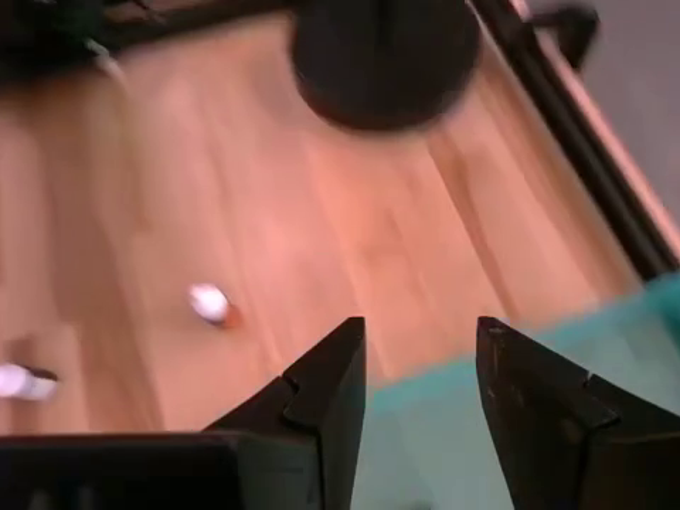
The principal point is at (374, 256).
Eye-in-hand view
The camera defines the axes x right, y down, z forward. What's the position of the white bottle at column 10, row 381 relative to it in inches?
[-8.0, 2.7, 9.9]
